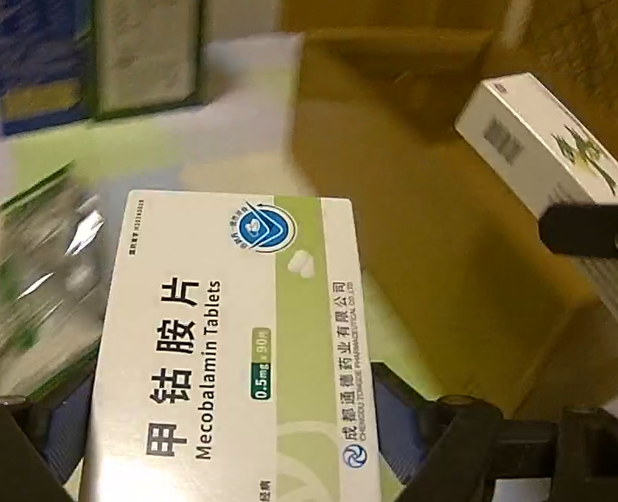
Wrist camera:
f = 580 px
Query: Which object, pixel (589, 390) or pixel (519, 238), has more distance to the camera?
Result: Pixel (589, 390).
Query: How much distance lies between pixel (220, 155) and pixel (519, 238), point to point? Give it in centimeters. No need to be exact. Write numbers in words.
Result: Thirty-two centimetres.
Query: If I drew a straight line from pixel (532, 69) to pixel (589, 390), how long would it be? Give it in centimeters. No need to be exact. Write numbers in words.
Result: Thirty centimetres.
Query: Guess how far pixel (169, 385) is from the lens. Give it in centimeters. No need to be exact. Write numbers in words.
Result: Thirteen centimetres.
Query: Which one's nearer, pixel (220, 155) or pixel (361, 150)?
Result: Pixel (361, 150).
Query: At what distance from the camera does pixel (347, 2) appear? Give it in centimeters. No need to be exact. Write numbers in words.
Result: Eighty-one centimetres.
Query: Could you estimate how far pixel (532, 69) is from the camera? Give it in centimeters. No need to be exact. Write numbers in words.
Result: Forty-nine centimetres.
